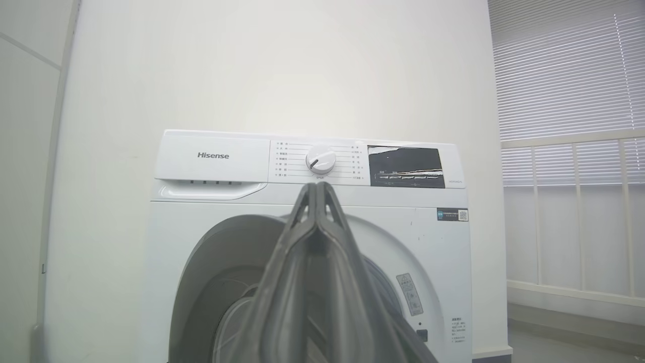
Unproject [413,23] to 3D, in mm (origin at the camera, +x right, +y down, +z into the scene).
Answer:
(473, -761, 1239)

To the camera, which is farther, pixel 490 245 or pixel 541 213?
pixel 541 213

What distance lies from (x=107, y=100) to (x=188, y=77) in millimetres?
335

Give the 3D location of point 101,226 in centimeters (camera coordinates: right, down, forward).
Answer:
(-85.4, 20.2, 94.3)

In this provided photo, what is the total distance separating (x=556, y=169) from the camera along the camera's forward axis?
1.49m

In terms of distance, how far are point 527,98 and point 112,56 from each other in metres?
2.29

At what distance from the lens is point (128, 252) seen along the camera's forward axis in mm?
947

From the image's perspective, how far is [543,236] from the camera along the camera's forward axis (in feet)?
4.97

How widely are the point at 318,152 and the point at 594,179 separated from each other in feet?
5.89

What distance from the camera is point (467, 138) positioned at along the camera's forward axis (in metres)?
1.22

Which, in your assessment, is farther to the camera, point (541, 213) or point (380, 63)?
point (541, 213)

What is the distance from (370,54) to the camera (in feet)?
3.88

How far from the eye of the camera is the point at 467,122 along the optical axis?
122.5cm

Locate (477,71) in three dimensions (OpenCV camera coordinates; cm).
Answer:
(81.4, -53.2, 126.7)

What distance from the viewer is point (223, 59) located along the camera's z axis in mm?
1080

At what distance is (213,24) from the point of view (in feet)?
3.58

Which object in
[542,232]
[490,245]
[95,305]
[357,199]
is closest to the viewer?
[357,199]

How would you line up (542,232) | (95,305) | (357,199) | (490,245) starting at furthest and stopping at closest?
1. (542,232)
2. (490,245)
3. (95,305)
4. (357,199)

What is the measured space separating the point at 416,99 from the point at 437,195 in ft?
2.76

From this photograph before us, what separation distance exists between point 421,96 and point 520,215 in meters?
1.14

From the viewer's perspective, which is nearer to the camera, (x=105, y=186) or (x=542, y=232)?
(x=105, y=186)

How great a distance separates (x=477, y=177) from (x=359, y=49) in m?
0.84

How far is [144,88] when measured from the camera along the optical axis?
1023 mm
